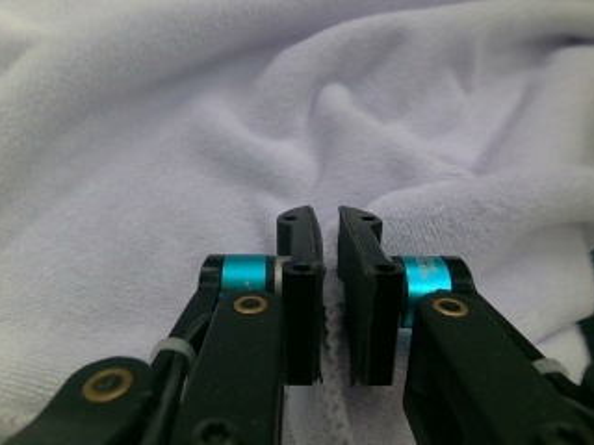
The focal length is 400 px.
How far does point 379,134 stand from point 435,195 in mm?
40

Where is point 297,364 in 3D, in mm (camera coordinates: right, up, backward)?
(0, -30, -85)

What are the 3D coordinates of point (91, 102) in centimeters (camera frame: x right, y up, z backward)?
(-8.3, 4.8, -16.0)

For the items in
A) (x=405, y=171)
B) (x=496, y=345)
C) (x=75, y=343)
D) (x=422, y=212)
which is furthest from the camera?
(x=405, y=171)

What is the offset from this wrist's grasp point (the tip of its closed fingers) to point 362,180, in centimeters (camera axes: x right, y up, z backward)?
(1.9, 2.4, -4.7)

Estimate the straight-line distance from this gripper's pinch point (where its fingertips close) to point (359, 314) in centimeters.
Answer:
2.9

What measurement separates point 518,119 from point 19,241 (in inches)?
8.47

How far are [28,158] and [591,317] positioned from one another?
0.304 m

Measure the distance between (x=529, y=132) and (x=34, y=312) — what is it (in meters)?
0.206

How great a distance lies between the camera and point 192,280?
13.4cm

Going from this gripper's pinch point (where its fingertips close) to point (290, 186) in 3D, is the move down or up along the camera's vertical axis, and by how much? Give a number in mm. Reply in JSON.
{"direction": "up", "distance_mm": 22}

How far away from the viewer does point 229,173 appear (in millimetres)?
163

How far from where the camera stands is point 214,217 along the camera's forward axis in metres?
0.153

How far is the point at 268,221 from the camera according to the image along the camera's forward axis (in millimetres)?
150

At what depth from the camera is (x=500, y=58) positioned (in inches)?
8.15

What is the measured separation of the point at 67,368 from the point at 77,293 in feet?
0.096

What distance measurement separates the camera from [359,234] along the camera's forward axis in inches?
3.91

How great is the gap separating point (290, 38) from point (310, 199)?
9.0 cm

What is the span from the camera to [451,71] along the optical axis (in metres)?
0.200

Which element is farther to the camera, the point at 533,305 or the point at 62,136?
the point at 62,136

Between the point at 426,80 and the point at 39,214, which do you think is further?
the point at 426,80

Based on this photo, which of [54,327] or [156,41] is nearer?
[54,327]

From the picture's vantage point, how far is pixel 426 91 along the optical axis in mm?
192

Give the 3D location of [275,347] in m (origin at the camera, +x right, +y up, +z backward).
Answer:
(-0.003, -0.020, -0.064)

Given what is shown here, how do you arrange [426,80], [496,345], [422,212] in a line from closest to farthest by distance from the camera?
[496,345] → [422,212] → [426,80]

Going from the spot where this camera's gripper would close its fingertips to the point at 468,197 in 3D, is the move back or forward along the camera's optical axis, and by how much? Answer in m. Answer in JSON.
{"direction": "forward", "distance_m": 0.031}

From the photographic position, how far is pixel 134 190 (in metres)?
0.159
